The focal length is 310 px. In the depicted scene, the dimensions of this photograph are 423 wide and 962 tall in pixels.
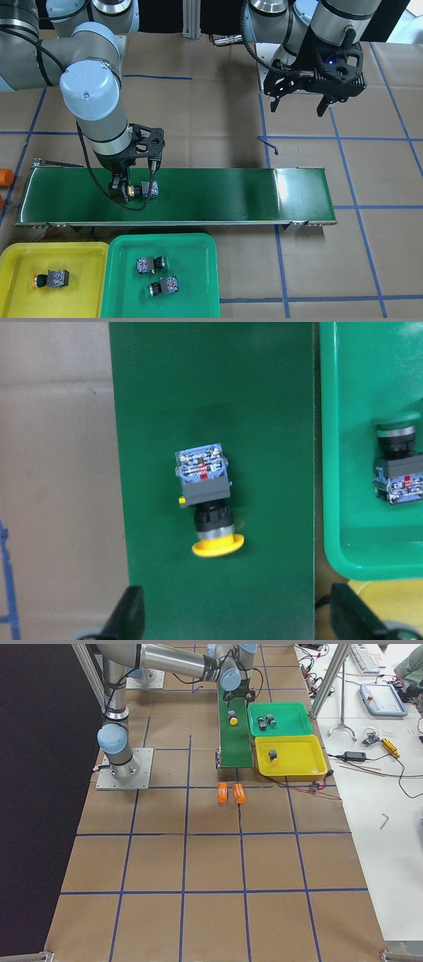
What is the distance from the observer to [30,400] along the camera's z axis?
288 mm

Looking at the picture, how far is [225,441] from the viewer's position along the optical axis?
0.22m

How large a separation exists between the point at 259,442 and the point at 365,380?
13.8 cm

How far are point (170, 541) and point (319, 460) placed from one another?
0.15m

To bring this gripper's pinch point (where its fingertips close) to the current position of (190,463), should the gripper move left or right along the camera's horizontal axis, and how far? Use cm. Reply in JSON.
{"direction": "left", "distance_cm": 2.8}

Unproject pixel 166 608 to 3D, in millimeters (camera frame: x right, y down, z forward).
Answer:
(-37, 99, 234)

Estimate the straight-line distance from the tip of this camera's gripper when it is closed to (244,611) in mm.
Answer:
87

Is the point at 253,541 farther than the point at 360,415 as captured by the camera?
No

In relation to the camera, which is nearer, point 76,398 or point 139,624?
point 139,624

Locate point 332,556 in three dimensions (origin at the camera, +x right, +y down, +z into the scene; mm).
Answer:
(106, 69, 275)

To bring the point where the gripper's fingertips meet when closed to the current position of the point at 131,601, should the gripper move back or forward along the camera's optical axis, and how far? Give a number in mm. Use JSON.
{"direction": "back", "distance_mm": 31}

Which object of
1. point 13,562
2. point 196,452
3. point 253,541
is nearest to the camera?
point 196,452

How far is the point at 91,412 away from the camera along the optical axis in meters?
0.29

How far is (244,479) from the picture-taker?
0.22 meters

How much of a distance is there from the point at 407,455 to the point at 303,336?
13.6 cm

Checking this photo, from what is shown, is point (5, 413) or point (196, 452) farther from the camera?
point (5, 413)

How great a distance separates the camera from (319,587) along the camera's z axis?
1.012 ft

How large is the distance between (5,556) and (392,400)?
40.6cm

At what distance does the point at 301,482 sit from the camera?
22.2cm

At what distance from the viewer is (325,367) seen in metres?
0.25

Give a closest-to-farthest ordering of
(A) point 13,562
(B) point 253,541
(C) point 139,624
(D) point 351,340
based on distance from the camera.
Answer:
(C) point 139,624 → (B) point 253,541 → (D) point 351,340 → (A) point 13,562

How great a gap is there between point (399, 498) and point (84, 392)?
0.970 feet

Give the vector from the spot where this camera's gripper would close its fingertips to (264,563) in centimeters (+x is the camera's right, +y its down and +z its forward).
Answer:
(2.6, 0.3, 7.0)

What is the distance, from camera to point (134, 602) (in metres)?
0.13

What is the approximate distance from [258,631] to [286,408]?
0.17 m

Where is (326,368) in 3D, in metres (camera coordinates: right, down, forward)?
(0.092, -0.091, 0.251)

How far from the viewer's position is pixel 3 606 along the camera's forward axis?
1.027ft
